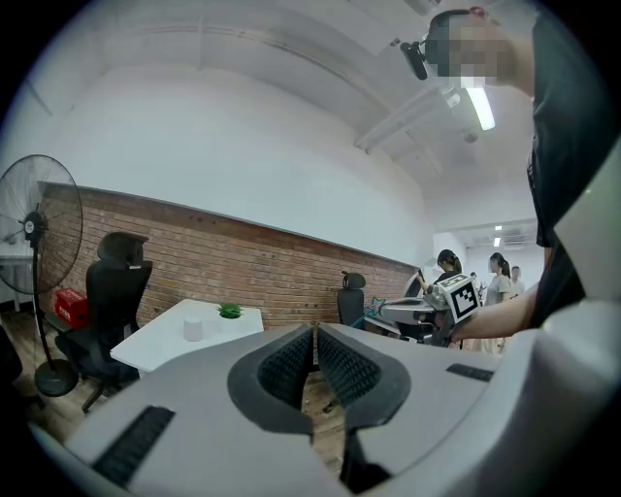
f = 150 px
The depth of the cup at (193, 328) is 0.49 metres.
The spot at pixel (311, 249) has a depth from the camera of 1.47 metres.
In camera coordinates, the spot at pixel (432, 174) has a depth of 2.20 metres.
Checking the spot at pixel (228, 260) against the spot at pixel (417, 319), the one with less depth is the spot at pixel (417, 319).
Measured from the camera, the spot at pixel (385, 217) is 1.85 metres away.
